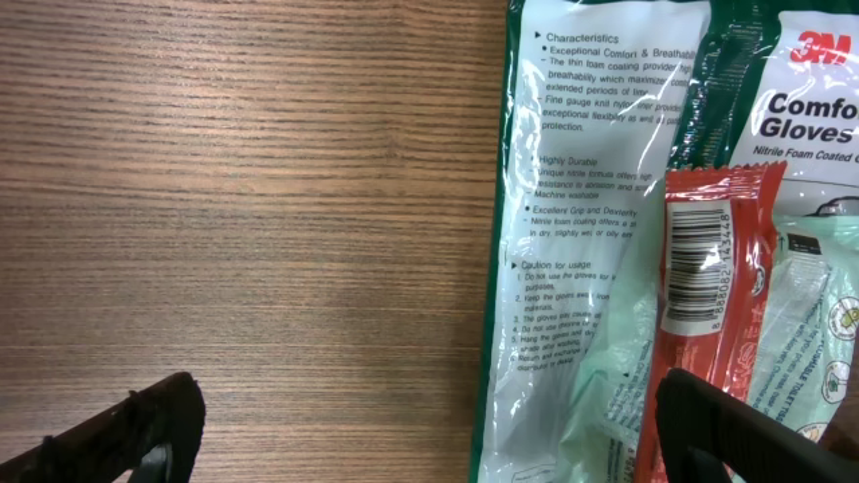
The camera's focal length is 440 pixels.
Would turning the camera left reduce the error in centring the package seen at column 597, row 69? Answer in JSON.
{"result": "no"}
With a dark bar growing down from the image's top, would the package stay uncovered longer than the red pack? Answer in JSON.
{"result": "no"}
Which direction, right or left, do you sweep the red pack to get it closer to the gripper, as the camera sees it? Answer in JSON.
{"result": "left"}
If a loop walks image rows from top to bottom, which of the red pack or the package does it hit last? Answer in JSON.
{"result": "the red pack"}
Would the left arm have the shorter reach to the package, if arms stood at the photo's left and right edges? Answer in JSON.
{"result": "no"}
